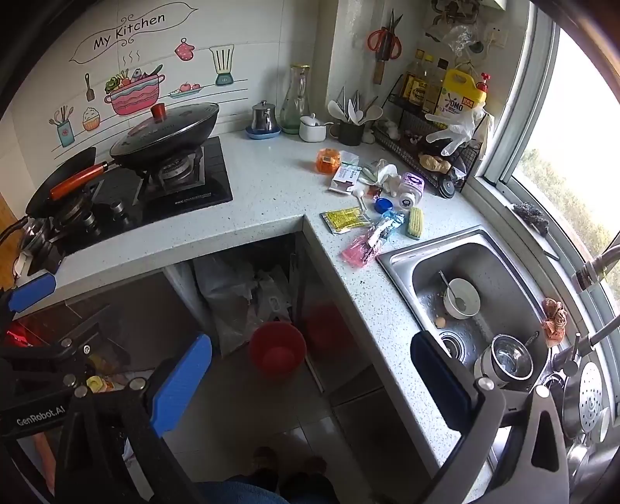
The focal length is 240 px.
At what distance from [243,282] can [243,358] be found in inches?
18.30

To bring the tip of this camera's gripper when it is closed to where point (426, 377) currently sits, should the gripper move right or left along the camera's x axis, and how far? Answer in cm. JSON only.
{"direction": "right", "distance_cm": 5.0}

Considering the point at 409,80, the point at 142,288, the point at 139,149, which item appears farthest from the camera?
the point at 409,80

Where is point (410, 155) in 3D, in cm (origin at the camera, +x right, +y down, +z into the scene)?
(32.2, -35.2, 66.6)

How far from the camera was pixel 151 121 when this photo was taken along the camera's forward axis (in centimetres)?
42.4

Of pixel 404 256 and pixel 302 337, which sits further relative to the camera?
pixel 302 337

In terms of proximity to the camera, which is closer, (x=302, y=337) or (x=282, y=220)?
(x=282, y=220)

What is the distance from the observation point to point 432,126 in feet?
1.937

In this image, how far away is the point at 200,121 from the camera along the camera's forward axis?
408mm

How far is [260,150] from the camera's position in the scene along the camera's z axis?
0.666m

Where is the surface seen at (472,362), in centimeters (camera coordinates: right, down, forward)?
(44.2, 27.2, 49.4)

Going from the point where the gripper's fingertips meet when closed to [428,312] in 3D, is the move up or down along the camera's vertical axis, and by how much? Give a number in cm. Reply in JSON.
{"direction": "down", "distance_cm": 9.7}

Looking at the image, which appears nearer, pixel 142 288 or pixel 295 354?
pixel 142 288

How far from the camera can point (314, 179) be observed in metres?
0.580

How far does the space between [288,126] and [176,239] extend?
0.574 m

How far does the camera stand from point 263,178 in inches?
22.21

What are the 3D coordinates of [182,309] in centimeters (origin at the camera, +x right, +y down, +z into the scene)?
(-38.0, 13.5, 61.4)

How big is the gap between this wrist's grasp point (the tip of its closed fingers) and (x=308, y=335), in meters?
0.749

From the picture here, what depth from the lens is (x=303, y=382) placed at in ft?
3.210

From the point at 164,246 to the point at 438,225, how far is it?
627mm

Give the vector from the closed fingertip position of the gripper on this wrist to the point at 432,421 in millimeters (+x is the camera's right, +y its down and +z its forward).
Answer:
(173, 190, 121)

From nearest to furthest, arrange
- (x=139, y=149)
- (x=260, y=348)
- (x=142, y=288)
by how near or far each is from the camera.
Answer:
(x=139, y=149) < (x=142, y=288) < (x=260, y=348)

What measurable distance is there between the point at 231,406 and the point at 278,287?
59.5 centimetres

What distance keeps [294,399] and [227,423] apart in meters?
0.328

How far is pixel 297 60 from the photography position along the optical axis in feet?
2.042

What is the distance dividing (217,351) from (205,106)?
1.006m

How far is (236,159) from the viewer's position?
0.618m
